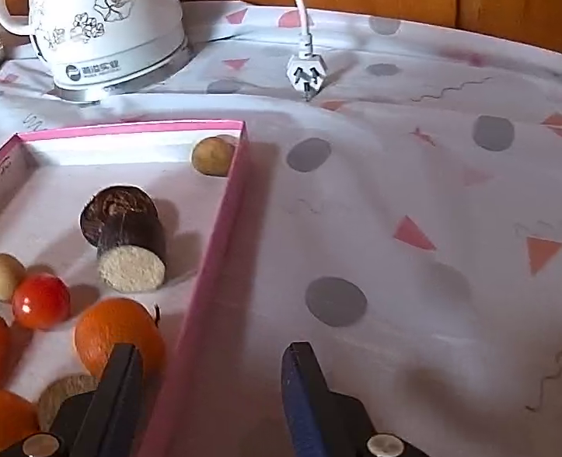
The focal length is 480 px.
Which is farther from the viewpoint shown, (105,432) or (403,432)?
(403,432)

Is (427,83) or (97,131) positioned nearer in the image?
(97,131)

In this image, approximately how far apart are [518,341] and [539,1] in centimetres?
34.0

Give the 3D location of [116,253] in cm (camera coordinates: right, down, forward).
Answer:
(-7.7, 1.2, 21.6)

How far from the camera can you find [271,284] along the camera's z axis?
23.6 centimetres

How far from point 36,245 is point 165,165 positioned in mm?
102

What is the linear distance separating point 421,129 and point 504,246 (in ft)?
0.373

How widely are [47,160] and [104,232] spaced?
14.4cm

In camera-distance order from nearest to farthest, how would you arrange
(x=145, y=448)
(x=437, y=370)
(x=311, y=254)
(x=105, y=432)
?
1. (x=105, y=432)
2. (x=145, y=448)
3. (x=437, y=370)
4. (x=311, y=254)

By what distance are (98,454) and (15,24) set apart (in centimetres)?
50.6

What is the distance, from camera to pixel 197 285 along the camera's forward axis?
0.658ft

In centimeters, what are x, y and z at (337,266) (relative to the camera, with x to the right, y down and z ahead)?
(2.9, 2.0, 24.3)

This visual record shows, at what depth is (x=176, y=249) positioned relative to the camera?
0.256 m

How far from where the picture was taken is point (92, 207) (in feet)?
0.829

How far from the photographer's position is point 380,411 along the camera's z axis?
185 millimetres

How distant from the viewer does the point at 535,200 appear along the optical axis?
28.0cm

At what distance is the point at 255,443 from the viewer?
17.7 centimetres

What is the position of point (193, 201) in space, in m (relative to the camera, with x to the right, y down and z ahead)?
(-0.053, -0.016, 0.286)

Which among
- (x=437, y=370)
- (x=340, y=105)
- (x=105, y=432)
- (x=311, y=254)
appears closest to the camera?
(x=105, y=432)

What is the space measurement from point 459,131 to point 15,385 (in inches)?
12.44

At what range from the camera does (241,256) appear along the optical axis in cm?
25.0

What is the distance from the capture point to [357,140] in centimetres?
31.5
